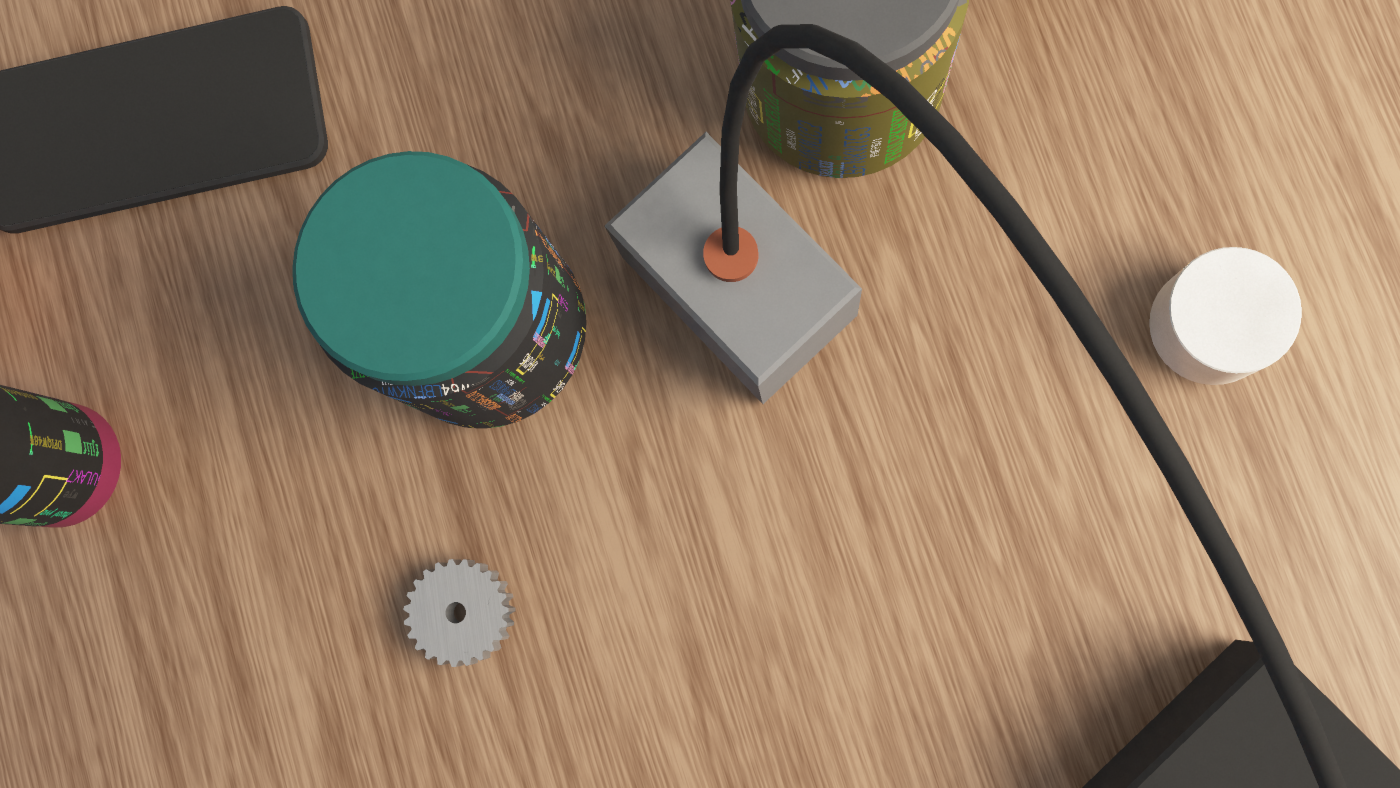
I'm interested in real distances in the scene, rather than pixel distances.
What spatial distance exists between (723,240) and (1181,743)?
241mm

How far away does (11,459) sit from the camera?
0.49m

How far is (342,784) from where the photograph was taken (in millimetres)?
541

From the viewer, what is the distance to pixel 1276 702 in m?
0.47

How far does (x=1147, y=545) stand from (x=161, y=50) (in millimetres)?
462

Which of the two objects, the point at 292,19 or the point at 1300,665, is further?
the point at 292,19

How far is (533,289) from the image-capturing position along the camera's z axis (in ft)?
1.51

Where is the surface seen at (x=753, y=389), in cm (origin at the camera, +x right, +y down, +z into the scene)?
(2.1, -0.2, 52.7)

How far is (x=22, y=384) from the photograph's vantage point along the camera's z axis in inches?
22.67

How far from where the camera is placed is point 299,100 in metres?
0.57

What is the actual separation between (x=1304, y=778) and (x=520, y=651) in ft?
0.96

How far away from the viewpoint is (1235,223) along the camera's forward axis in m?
0.54

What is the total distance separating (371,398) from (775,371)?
0.581 ft

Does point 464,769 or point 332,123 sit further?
point 332,123

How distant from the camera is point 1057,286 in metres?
0.29

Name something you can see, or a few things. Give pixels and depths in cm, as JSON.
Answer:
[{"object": "jar", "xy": [438, 290], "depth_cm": 44.6}]

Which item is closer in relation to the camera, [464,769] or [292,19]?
[464,769]

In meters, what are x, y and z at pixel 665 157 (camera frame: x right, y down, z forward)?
(-0.015, -0.100, 0.567)
